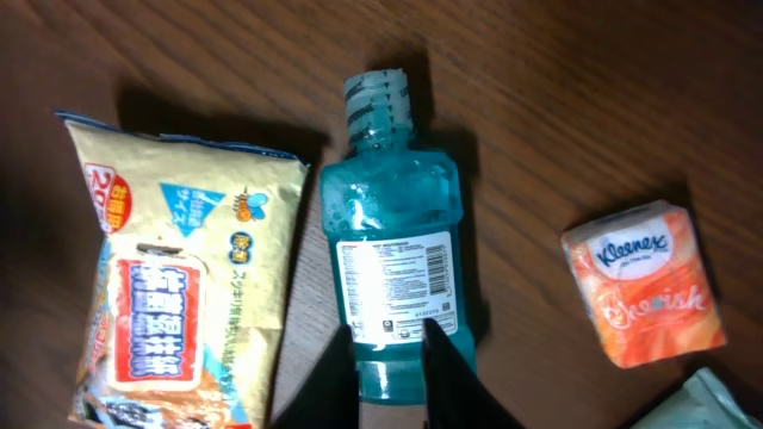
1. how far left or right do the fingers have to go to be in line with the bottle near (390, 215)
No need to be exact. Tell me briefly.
About 5 mm to the right.
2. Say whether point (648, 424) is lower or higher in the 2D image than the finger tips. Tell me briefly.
Point (648, 424) is lower in the 2D image.
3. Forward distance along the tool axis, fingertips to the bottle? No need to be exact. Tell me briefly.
Something like 94 mm.
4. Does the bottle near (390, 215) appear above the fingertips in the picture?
Yes.
